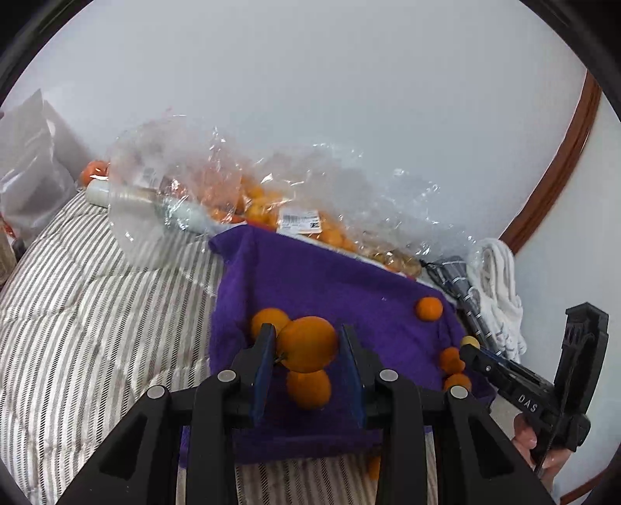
What depth does the camera see the point at (250, 253) at?
A) 8.8 centimeters
B) 13.9 centimeters
C) 34.8 centimeters
D) 22.0 centimeters
D) 22.0 centimeters
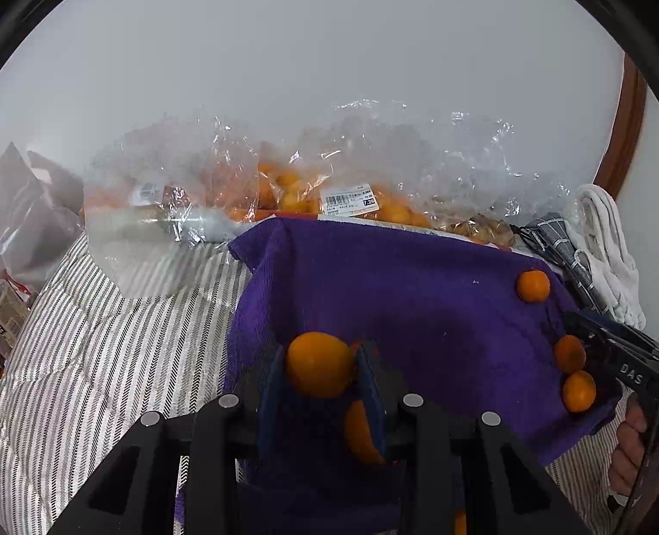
What depth does the camera see the point at (306, 394) at?
A) 11.3 centimeters
B) 23.4 centimeters
C) 48.4 centimeters
D) 100.1 centimeters
A) 11.3 centimeters
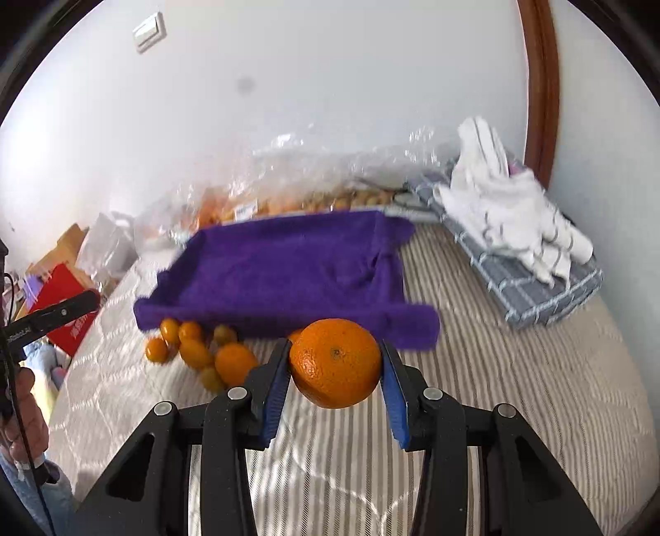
What depth does the camera see the point at (296, 137) at?
A) 71.6 centimeters
B) 41.1 centimeters
C) 217.7 centimeters
D) 124.9 centimeters
B) 41.1 centimeters
